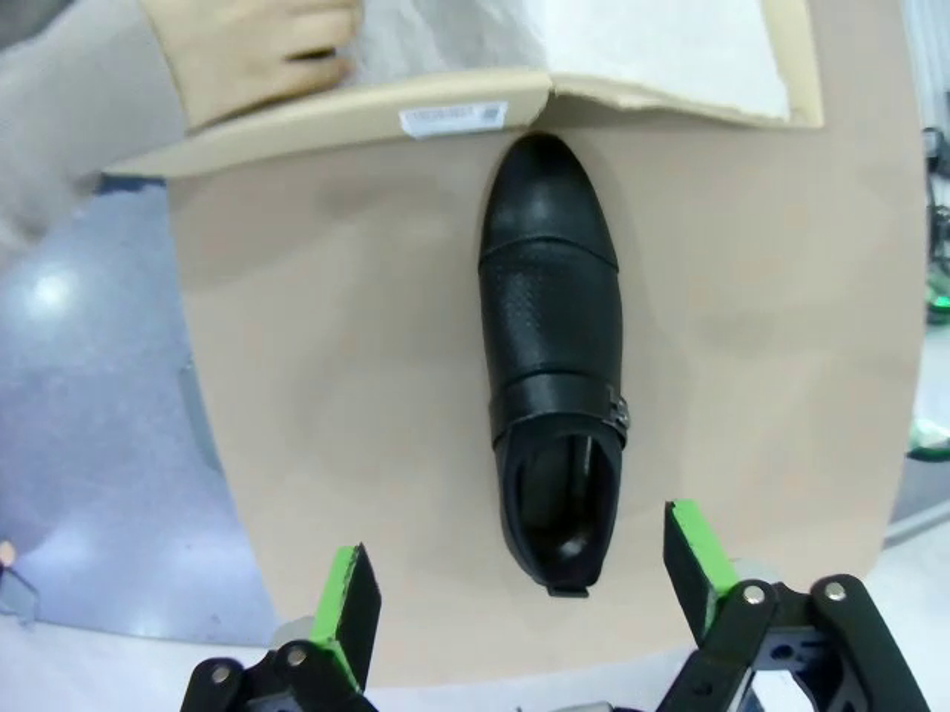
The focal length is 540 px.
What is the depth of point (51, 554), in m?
1.43
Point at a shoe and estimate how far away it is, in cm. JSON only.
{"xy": [552, 325], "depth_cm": 29.0}
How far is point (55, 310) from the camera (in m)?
1.19
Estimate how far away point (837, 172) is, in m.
0.33
